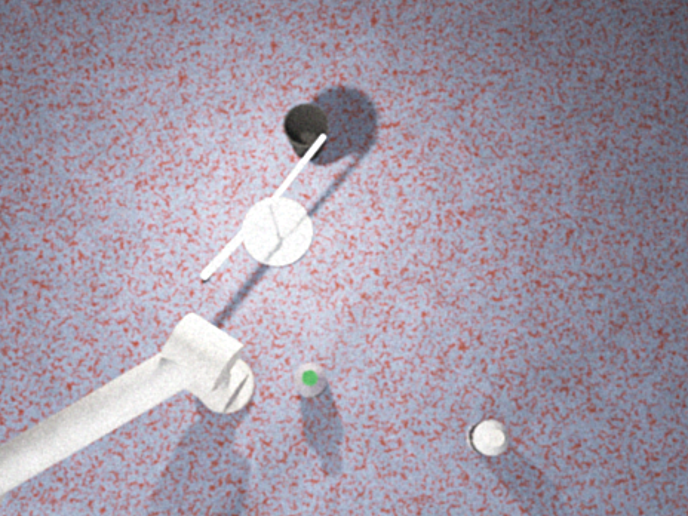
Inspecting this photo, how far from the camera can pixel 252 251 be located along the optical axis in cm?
162.5

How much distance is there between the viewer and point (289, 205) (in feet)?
5.405

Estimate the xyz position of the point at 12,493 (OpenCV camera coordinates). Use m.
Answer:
(-0.651, 0.462, 1.527)

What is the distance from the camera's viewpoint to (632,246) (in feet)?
5.403

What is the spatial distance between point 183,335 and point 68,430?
0.725 ft

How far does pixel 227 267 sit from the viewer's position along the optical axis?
5.351ft

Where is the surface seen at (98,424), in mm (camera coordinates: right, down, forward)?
(-367, 250, 1165)

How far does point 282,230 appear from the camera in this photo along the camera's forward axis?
5.364 ft

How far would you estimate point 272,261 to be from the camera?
162.0cm

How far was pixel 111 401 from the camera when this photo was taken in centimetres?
116.4

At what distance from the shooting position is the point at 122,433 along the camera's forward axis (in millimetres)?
1554

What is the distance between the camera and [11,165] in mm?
1677

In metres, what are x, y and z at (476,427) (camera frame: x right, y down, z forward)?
(0.255, 0.327, 1.480)
